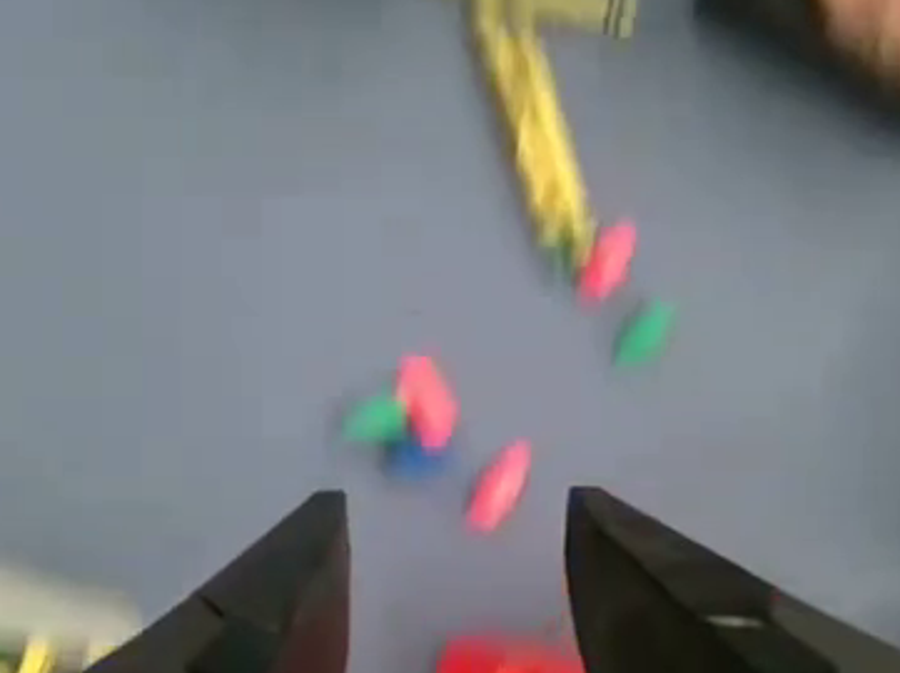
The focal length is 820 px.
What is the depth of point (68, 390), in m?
0.238
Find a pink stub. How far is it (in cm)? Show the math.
Position in the image: (499, 484)
Edges: (476, 529), (525, 442)
Span in pixels = sqrt((525 - 476)^2 + (529 - 442)^2) = 100 px
Real span ≈ 3.5 cm
Depth = focal length * real span / span in pixels = 820 * 3.5 / 100 = 28.7 cm
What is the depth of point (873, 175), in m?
0.323
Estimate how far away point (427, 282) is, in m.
0.269
